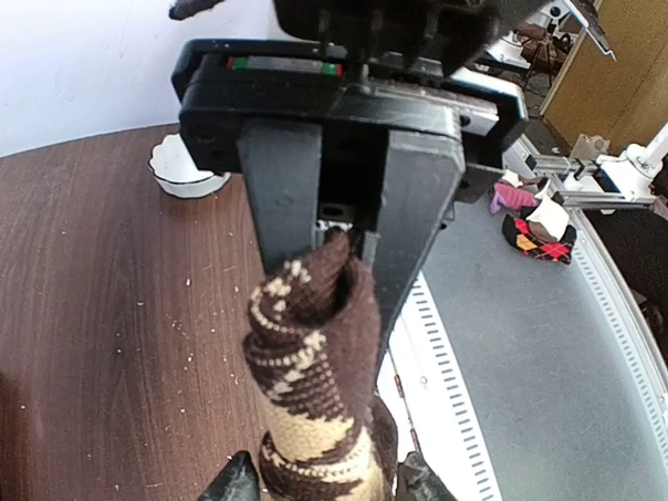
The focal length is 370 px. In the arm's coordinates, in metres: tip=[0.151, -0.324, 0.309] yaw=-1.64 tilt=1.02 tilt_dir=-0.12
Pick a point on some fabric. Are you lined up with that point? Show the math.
Fabric: pixel (330, 442)
Going straight down, the gripper lands at: (327, 470)
Offset right in the image ≈ -0.003 m
Offset up in the image ≈ 0.003 m
Image right, in the arm's axes = (cos(yaw), sin(yaw)) = (cos(-1.64), sin(-1.64)) = (-0.069, -0.998)
Image up, in the arm's axes = (-sin(yaw), cos(yaw)) = (0.998, -0.069)
Move = offset right × image right + offset up × image up = -0.003 × (-0.069, -0.998) + 0.003 × (0.998, -0.069) = (0.003, 0.003) m
New position = tip + move = (0.151, -0.324) + (0.003, 0.003) = (0.154, -0.321) m
Length of the move = √(0.003² + 0.003²) = 0.004 m
Lined up (within 0.02 m)? 0.004 < 0.02, so yes
